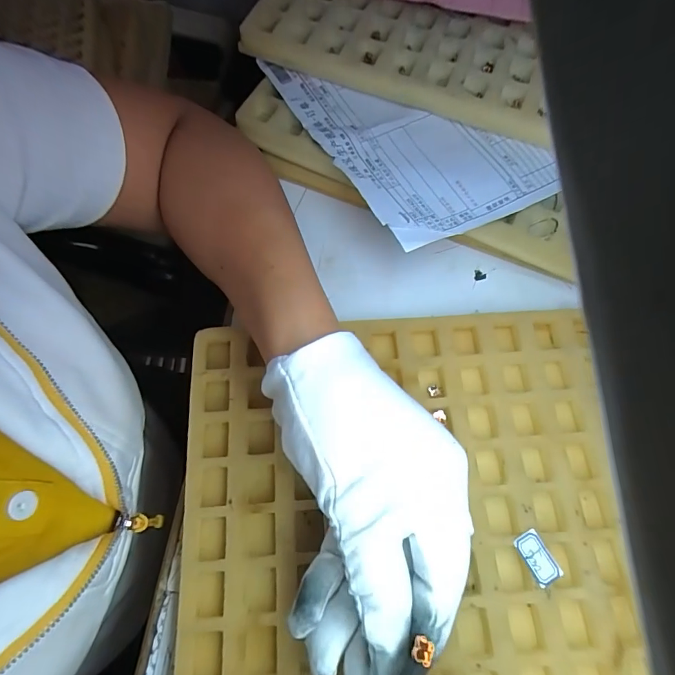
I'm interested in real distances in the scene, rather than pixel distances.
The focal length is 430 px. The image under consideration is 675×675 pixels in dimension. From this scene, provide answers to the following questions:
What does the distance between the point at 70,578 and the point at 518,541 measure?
8.23 inches

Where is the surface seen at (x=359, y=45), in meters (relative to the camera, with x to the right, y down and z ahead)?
(0.016, -0.204, 0.300)

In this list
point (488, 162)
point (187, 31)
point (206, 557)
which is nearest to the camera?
point (206, 557)

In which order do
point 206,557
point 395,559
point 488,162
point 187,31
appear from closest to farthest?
point 395,559 → point 206,557 → point 488,162 → point 187,31

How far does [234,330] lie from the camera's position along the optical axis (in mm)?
262

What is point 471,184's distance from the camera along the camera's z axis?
0.275 metres

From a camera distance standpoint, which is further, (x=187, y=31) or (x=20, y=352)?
(x=187, y=31)

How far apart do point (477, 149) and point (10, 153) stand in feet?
0.862

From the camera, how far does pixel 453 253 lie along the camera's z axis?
0.989 feet

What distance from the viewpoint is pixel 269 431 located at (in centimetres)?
25.3

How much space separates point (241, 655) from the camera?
0.202 meters

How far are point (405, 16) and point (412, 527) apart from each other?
33.5cm

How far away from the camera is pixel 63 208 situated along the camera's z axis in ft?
0.774

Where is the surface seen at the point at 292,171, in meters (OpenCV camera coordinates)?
(-0.032, -0.119, 0.307)

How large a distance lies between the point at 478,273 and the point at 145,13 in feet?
1.788

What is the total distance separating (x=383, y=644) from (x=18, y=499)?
0.168 meters

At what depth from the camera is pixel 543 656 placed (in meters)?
0.202

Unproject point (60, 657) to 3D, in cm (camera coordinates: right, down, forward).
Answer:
(-12.7, 14.7, 19.7)

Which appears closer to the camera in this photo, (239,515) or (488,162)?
(239,515)

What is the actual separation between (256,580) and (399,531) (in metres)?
0.099

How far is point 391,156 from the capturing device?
28.0 centimetres

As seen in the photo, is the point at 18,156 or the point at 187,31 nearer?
the point at 18,156

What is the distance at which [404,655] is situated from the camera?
149 mm
